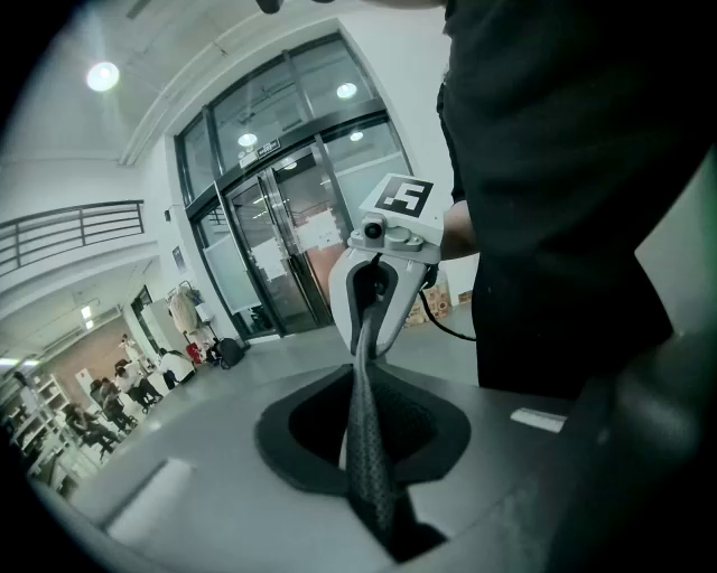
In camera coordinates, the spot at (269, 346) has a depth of 7.5 ft.
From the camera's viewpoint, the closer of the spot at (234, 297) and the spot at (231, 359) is the spot at (231, 359).
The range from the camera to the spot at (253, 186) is 5.9 ft.
